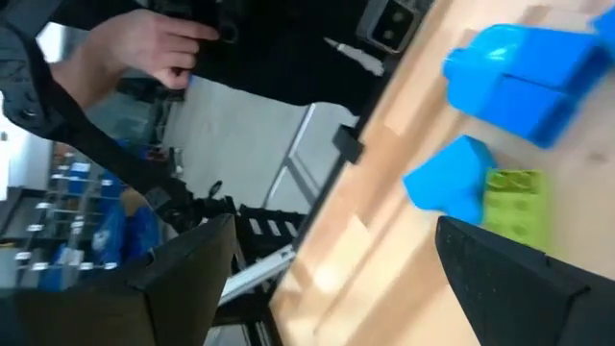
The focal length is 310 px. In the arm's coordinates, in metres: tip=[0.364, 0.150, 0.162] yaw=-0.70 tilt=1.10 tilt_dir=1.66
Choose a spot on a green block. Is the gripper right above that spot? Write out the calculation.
Green block: pixel (515, 219)
Where the gripper would land: (537, 252)
Gap right in the image ~ -0.001 m
Gap up in the image ~ 0.020 m
Image right, in the arm's axes = (cos(yaw), sin(yaw)) = (cos(-0.70), sin(-0.70)) = (0.765, -0.644)
Image up, in the arm's axes = (-sin(yaw), cos(yaw)) = (0.644, 0.765)
Move = gap right * image right + gap up * image up = -0.001 * (0.765, -0.644) + 0.020 * (0.644, 0.765) = (0.012, 0.016) m
Goal = tip + move = (0.364, 0.150) + (0.012, 0.016) = (0.376, 0.166) m
Distance to move = sqrt(0.012**2 + 0.016**2) = 0.02000 m
Lined up (within 0.02 m)? 0.02000 >= 0.02, so no
